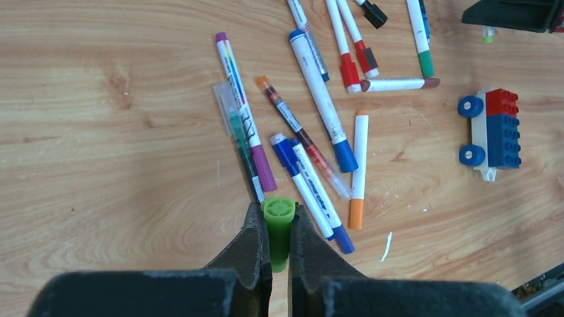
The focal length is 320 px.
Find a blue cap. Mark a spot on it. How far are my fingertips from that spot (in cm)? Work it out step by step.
Where the fingertips would meet: pixel (281, 210), depth ≈ 14.9 cm
Blue cap: pixel (345, 157), depth ≈ 31.0 cm
Forward = object depth − fingertip depth = 31.0 − 14.9 = 16.1 cm
Right of the fingertips ≈ 6.0 cm
Down from the fingertips ≈ -3.3 cm
Straight-line distance = √(forward² + right² + down²) = √(16.1² + 6.0² + (-3.3)²) = 17.5 cm
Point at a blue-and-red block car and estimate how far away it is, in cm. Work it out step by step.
Pixel: (491, 110)
Opposite edges: (488, 90), (490, 181)
Apparent span = √((490 − 488)² + (181 − 90)²) = 91 px
True span ≈ 11.4 cm
Depth = focal length × true span / apparent span = 320 × 11.4 / 91 = 40.1 cm
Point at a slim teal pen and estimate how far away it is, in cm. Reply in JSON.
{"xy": [223, 92], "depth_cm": 26.7}
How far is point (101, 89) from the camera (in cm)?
23.2
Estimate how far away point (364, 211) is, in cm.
33.0
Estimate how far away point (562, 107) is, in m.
0.55
